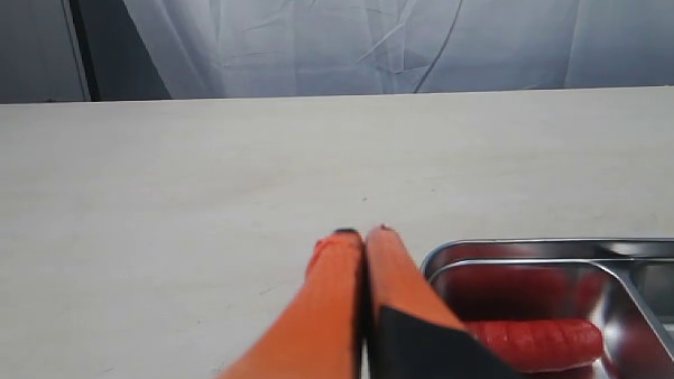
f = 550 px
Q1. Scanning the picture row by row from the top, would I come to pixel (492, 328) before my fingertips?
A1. no

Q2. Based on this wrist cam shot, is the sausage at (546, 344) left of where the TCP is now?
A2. no

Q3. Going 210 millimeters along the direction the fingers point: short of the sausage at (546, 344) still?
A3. no

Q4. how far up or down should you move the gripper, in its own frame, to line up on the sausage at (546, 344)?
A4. 159 millimeters down

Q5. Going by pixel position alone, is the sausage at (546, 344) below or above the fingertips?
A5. below

